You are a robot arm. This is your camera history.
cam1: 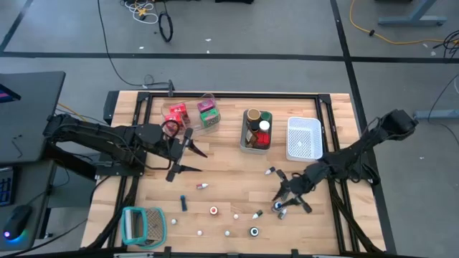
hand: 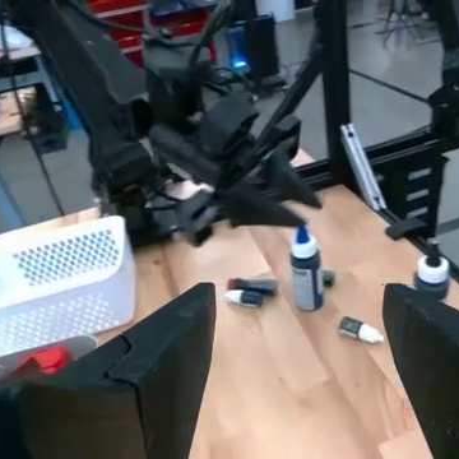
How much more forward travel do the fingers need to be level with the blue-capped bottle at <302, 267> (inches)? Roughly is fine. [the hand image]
approximately 13 in
